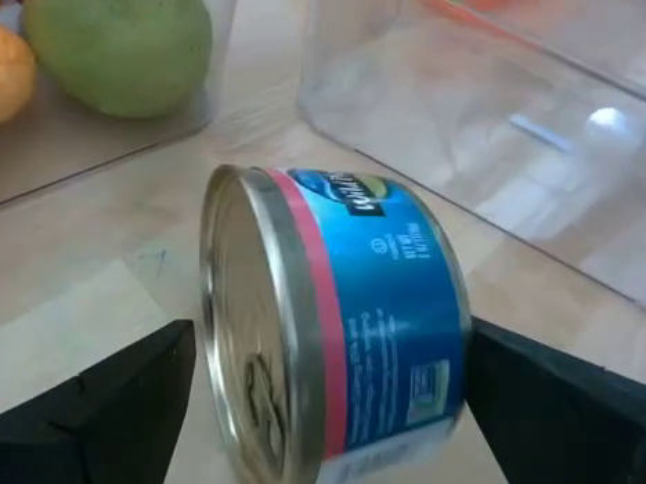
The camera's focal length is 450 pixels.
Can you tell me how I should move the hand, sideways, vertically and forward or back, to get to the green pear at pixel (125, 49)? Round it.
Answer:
7cm left, 7cm up, 9cm forward
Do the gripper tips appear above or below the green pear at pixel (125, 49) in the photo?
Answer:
below
